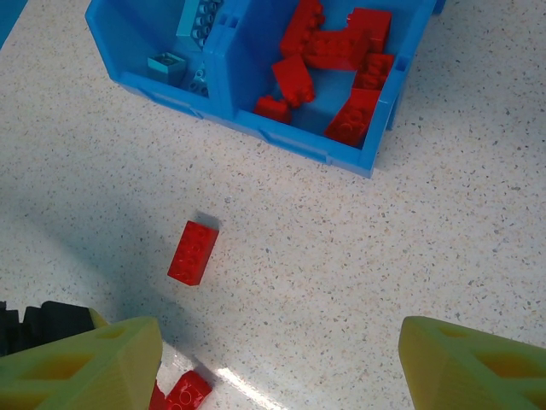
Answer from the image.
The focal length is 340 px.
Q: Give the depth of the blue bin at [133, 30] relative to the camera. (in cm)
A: Roughly 36.3 centimeters from the viewpoint.
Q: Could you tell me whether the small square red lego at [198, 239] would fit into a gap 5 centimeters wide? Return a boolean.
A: true
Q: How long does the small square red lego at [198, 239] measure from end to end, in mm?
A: It's about 63 millimeters long.
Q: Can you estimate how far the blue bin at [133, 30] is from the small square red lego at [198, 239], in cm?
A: That's roughly 24.0 centimeters.
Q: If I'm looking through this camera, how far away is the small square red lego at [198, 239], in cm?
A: About 35.6 centimeters.
